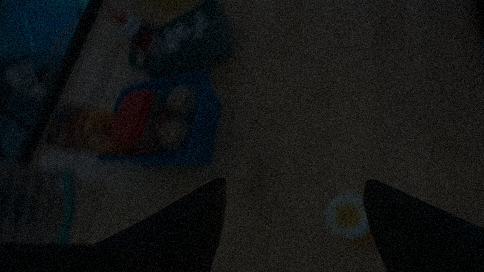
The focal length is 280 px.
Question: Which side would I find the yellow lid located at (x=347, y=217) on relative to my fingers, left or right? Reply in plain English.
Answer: Hmm, right.

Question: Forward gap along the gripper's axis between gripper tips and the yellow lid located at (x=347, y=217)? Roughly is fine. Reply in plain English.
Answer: 5 cm ahead.

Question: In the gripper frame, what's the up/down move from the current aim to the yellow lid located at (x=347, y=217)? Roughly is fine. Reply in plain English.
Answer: Offset is 5 cm down.

